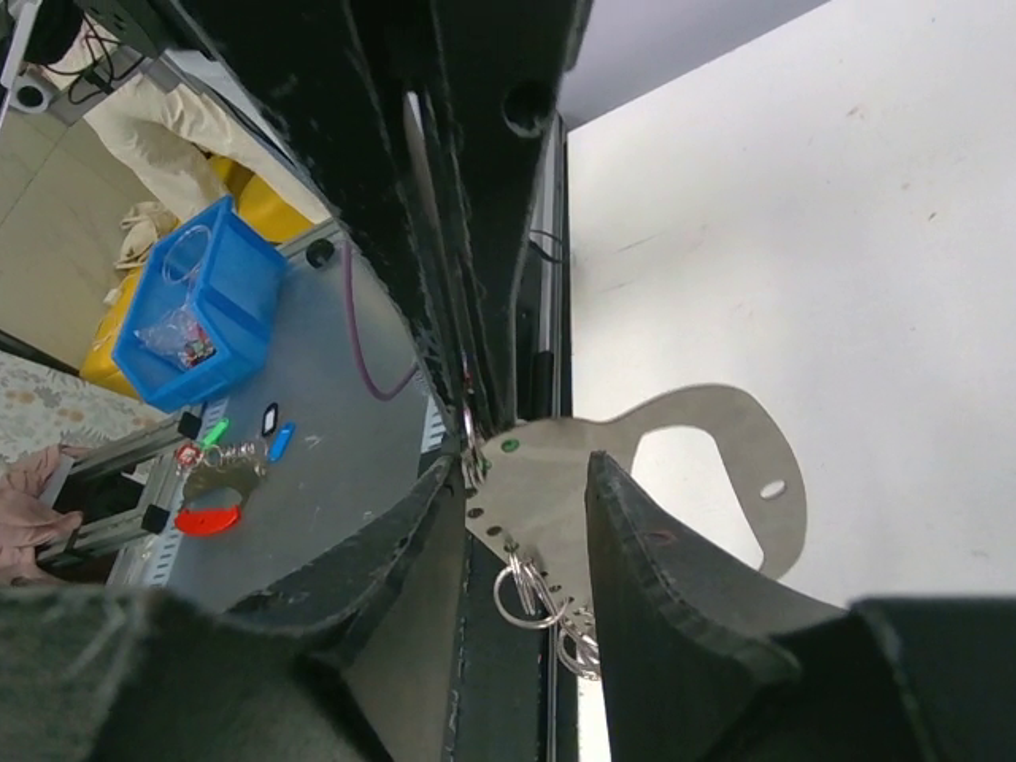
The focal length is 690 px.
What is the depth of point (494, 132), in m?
0.105
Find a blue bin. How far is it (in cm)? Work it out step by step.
Location: (215, 270)
Edges: (122, 369), (279, 254)
Apparent span = √((279 − 122)² + (369 − 254)²) = 195 px
Real span ≈ 24.2 cm
Depth = focal length × real span ÷ apparent span = 690 × 24.2 ÷ 195 = 85.6 cm
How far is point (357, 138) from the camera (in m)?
0.102
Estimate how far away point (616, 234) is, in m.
0.612
